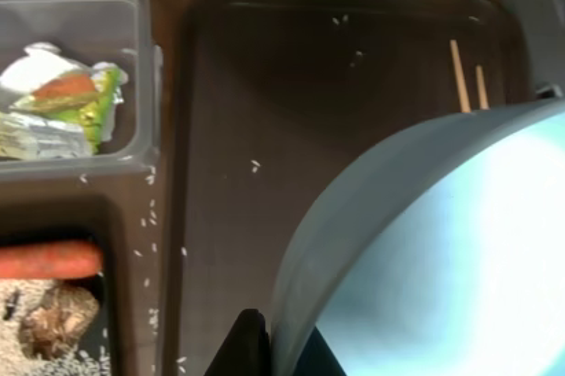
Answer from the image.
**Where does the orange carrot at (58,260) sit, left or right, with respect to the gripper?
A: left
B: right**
A

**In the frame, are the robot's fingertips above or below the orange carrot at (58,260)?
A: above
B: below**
B

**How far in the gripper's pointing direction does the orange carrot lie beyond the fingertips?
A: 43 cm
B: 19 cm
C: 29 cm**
B

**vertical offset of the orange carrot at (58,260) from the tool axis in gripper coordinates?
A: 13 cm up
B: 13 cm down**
B

